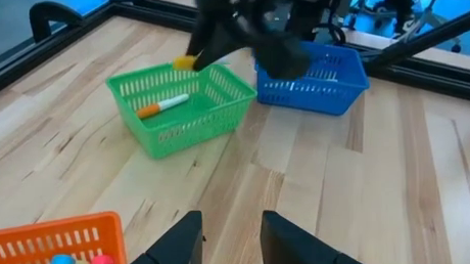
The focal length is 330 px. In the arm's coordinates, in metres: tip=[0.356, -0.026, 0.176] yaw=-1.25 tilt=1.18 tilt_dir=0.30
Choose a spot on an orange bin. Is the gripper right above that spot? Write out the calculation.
Orange bin: at (43, 259)
Spot straight below the gripper: below the image
Gap right in the image ≈ -0.133 m
Gap up in the image ≈ 0.080 m
Image right, in the arm's axes = (cos(yaw), sin(yaw)) = (cos(-1.25), sin(-1.25)) = (0.315, -0.949)
Image up, in the arm's axes = (-sin(yaw), cos(yaw)) = (0.949, 0.315)
Move = gap right * image right + gap up * image up = -0.133 * (0.315, -0.949) + 0.080 * (0.949, 0.315) = (0.034, 0.151) m
New position = tip + move = (0.356, -0.026) + (0.034, 0.151) = (0.390, 0.125) m
Length of the move = sqrt(0.034^2 + 0.151^2) = 0.155 m
Lined up (within 0.02 m)? 0.155 >= 0.02, so no
